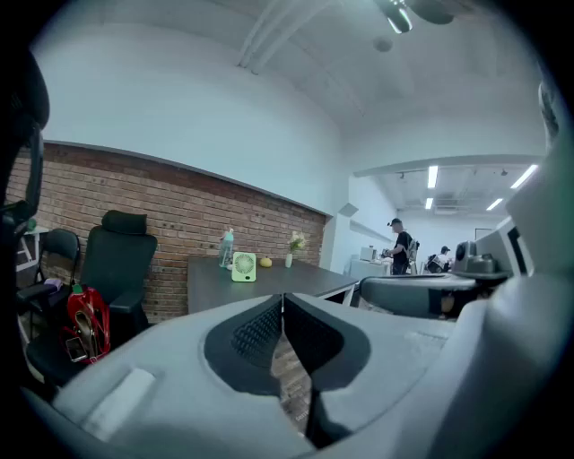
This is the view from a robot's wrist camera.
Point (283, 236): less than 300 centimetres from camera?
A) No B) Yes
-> B)
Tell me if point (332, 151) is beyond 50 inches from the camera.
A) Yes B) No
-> A)
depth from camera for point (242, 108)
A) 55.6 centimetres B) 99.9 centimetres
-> B)
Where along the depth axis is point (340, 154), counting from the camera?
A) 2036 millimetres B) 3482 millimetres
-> A)
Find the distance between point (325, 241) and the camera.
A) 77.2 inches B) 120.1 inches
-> A)
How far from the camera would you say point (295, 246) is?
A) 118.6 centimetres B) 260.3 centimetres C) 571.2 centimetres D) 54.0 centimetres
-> A)
